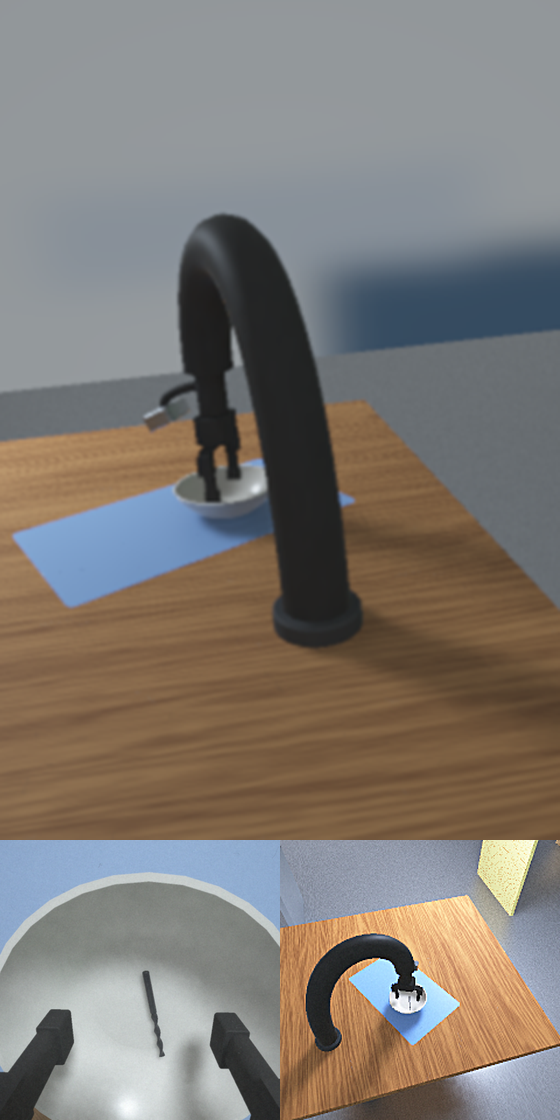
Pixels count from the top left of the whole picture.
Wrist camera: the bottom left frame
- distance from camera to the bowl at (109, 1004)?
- ~13.9 cm.
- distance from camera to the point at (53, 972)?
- ~11.9 cm.
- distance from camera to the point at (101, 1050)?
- ~15.0 cm.
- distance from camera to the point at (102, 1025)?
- ~14.5 cm.
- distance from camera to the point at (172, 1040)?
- ~14.9 cm.
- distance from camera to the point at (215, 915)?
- ~9.6 cm.
